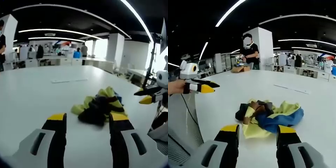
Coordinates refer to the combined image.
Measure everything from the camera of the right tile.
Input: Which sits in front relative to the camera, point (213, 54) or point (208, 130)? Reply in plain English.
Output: That's point (208, 130).
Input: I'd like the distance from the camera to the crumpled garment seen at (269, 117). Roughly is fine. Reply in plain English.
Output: Close to 0.2 m.
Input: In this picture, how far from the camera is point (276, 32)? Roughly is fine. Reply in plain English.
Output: 3.4 m, roughly.
